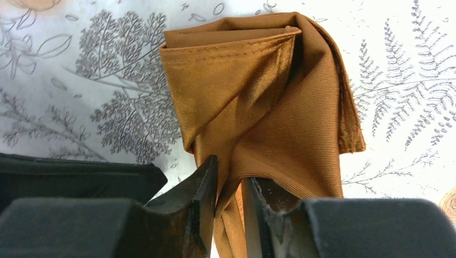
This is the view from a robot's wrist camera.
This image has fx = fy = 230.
* **side offset the cloth located at (262, 94):** 19 mm to the right
* **gripper advance to level with the cloth located at (262, 94):** 19 mm
